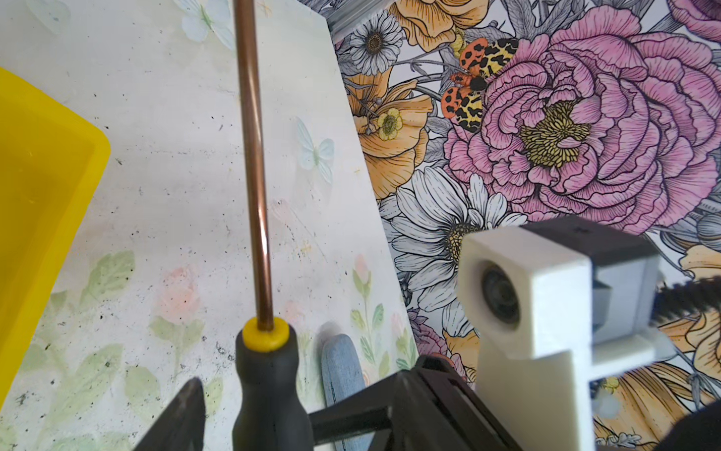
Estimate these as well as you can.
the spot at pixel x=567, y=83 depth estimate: 57 cm
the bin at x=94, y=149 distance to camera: 19 cm
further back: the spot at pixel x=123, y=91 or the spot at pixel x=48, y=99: the spot at pixel x=123, y=91
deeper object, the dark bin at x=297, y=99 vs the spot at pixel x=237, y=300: can't see any dark bin
